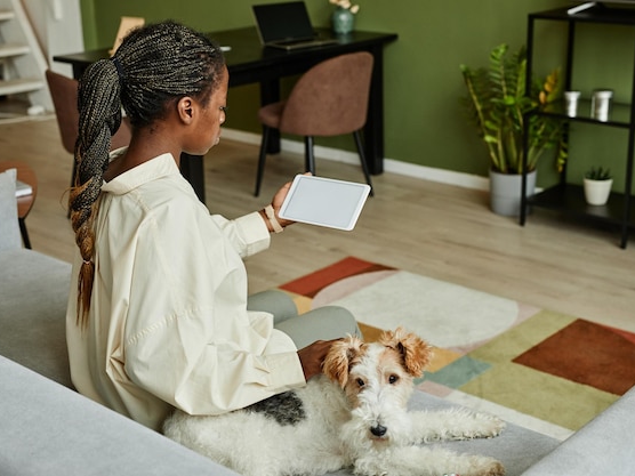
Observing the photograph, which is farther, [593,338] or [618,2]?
[618,2]

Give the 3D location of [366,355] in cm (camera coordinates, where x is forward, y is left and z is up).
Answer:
(146, -7, -18)

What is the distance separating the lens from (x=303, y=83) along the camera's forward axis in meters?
4.50

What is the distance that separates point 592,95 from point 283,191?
2889mm

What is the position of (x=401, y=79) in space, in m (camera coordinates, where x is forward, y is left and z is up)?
(5.06, -0.44, 0.83)

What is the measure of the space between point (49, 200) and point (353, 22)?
184 centimetres

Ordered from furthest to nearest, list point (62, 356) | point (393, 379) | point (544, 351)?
point (544, 351) → point (62, 356) → point (393, 379)

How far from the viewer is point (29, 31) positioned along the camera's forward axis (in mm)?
7240

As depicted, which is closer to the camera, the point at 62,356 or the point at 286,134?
the point at 62,356

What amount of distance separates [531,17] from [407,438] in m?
2.93

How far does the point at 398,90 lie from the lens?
16.7 feet

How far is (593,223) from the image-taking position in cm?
427

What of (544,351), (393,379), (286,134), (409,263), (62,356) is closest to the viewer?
(393,379)

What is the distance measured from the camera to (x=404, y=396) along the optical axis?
147 cm

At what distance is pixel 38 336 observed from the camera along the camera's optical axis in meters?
2.24

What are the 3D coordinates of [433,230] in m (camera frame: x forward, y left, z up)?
(4.30, -0.51, 0.04)

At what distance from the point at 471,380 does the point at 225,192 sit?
2.37 meters

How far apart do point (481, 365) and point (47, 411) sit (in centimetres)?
186

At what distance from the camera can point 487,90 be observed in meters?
4.68

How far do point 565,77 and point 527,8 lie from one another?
37 cm

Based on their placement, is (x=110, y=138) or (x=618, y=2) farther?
(x=618, y=2)

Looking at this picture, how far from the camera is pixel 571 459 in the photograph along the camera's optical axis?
122 centimetres

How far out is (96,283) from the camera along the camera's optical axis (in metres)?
1.53
